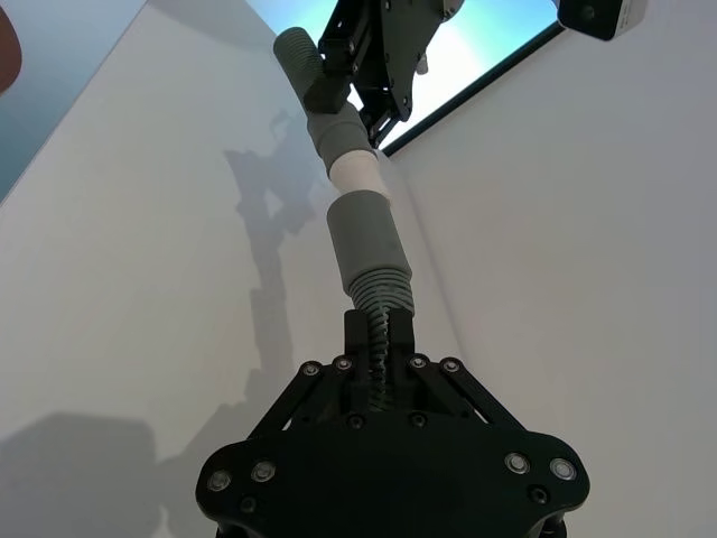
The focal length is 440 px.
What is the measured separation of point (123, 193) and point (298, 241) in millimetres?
162

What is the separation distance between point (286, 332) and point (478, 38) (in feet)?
3.796

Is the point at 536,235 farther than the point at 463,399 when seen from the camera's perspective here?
Yes

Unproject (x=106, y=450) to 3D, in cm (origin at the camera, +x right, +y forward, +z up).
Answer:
(-11.9, 20.5, -8.5)

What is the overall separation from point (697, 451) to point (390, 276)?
0.503 metres

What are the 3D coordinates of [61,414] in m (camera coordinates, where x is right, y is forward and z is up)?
(-0.138, 0.200, -0.067)

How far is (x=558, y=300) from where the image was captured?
0.670 metres

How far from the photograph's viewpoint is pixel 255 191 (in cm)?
41.8

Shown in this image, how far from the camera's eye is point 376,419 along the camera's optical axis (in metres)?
0.122

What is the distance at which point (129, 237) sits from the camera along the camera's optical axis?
28.4 cm

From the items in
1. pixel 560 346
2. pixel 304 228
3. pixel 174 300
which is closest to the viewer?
pixel 174 300

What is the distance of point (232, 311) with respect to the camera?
31.3 cm

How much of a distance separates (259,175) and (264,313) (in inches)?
6.48

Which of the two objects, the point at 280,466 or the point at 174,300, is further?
the point at 174,300

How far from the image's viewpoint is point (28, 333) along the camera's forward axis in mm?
208

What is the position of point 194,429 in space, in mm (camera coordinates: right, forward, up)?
(-91, 239, -88)

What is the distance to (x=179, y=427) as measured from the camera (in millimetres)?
234

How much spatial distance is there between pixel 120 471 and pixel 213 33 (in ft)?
1.678

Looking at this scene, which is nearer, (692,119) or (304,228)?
(304,228)

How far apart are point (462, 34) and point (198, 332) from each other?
4.175 feet

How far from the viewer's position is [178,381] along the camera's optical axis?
250mm

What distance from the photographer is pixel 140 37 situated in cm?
41.8

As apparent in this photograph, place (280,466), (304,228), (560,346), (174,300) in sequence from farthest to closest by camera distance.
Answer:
(560,346) → (304,228) → (174,300) → (280,466)
